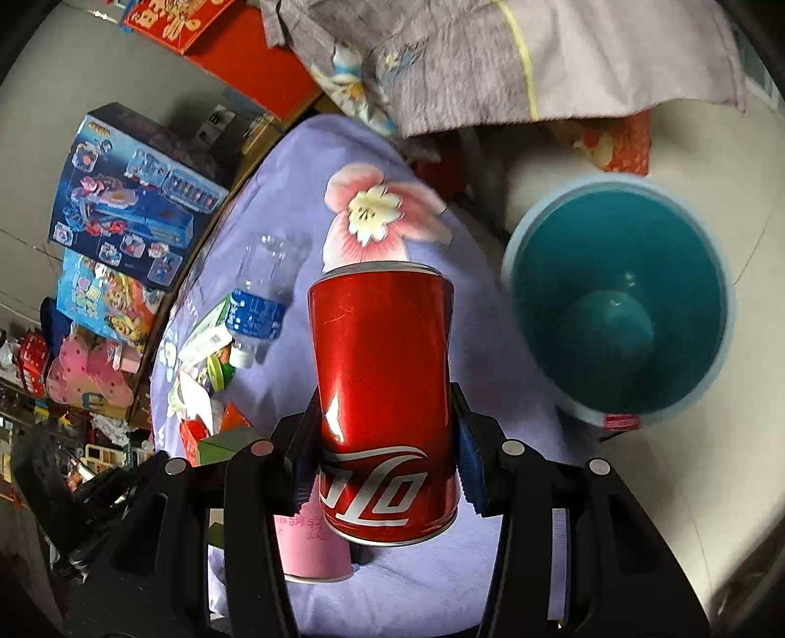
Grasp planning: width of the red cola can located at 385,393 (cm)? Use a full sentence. Measured across, the red cola can located at 385,393 comes to 4.2cm.
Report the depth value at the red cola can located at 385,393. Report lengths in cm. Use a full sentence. The range from the camera to the red cola can located at 385,393 is 8.4cm.
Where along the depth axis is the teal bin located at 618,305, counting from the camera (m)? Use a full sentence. In camera coordinates, the teal bin located at 618,305 has a depth of 0.336m.
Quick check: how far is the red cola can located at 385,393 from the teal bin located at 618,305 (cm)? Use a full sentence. Measured in 3D, the distance from the red cola can located at 385,393 to the teal bin located at 618,305 is 41.5cm.
